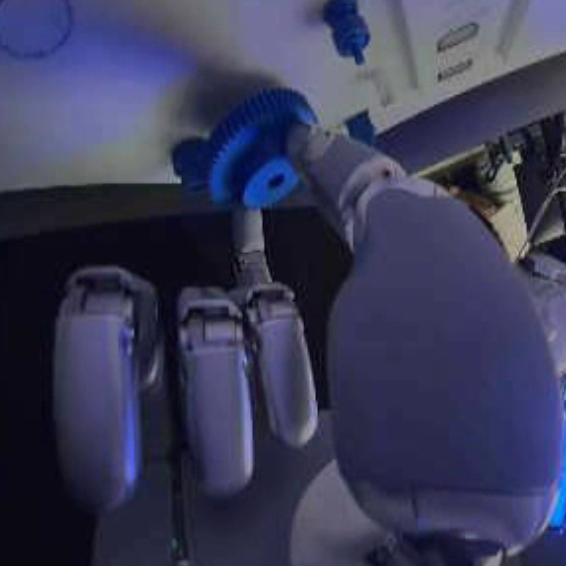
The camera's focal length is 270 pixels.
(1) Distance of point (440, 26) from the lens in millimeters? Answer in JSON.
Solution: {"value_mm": 86}
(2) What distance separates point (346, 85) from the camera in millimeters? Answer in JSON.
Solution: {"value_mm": 136}
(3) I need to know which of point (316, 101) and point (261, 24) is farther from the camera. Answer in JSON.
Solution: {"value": "point (316, 101)"}
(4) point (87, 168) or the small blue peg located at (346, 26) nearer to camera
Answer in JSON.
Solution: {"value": "small blue peg located at (346, 26)"}
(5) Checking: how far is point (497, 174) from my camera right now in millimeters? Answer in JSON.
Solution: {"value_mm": 1114}
